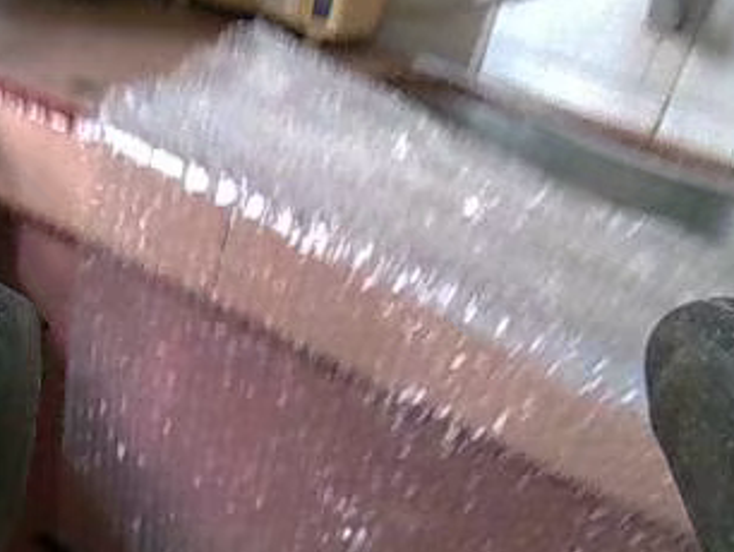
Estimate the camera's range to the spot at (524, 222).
55.4 cm.
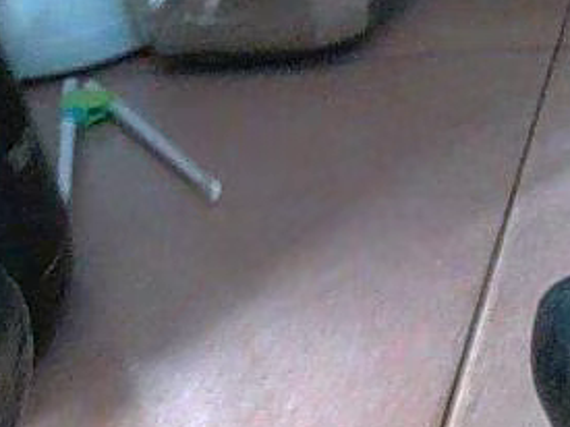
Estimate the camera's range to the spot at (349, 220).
26.5 cm.
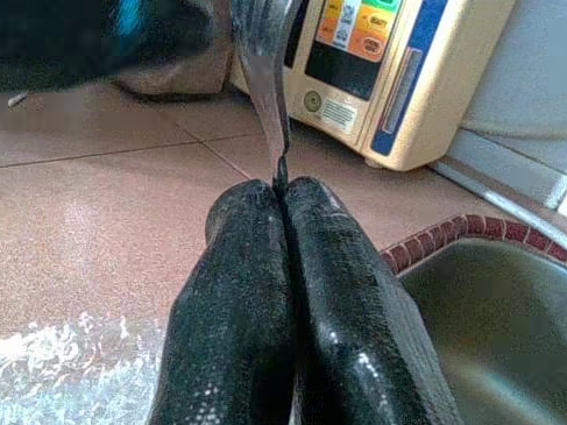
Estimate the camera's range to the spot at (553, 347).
40.3 cm.
